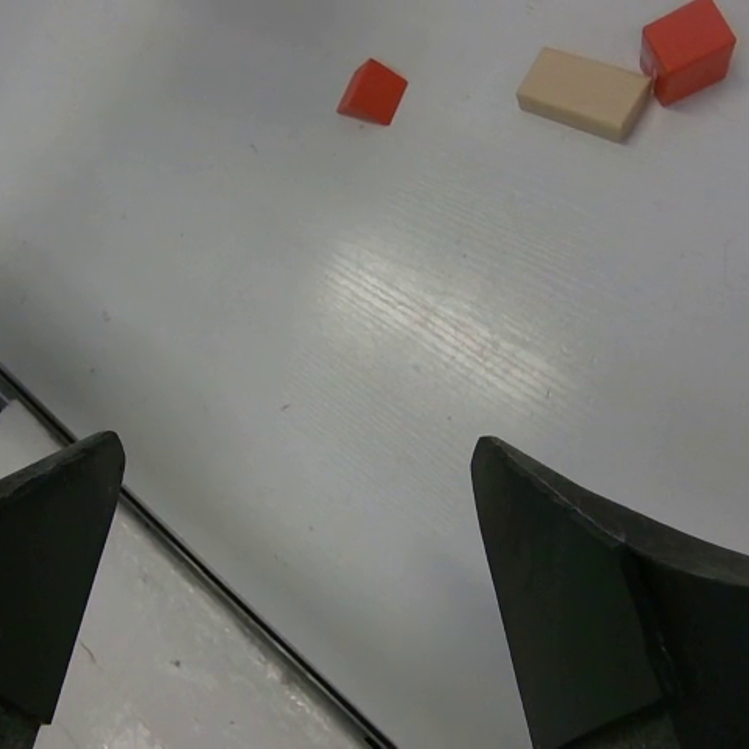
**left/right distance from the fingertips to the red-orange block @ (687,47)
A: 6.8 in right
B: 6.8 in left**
A: 6.8 in right

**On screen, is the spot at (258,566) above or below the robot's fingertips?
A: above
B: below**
B: below

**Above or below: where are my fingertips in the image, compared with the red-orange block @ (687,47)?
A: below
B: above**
A: below

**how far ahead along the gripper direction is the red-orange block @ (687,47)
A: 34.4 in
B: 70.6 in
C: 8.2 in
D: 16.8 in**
C: 8.2 in

